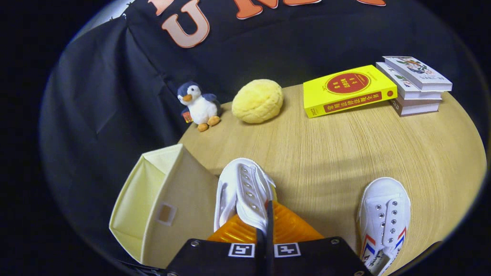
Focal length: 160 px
the yellow round cushion @ (258, 99) breadth	149 mm.
camera-to-white canvas shoe @ (383, 216) distance	127 mm.
more remote of the plush penguin @ (203, 105) and the yellow round cushion @ (258, 99)	The plush penguin.
the yellow book @ (351, 88) camera range	347 mm.
real distance the yellow round cushion @ (258, 99) to the yellow book @ (351, 88)	259 mm.
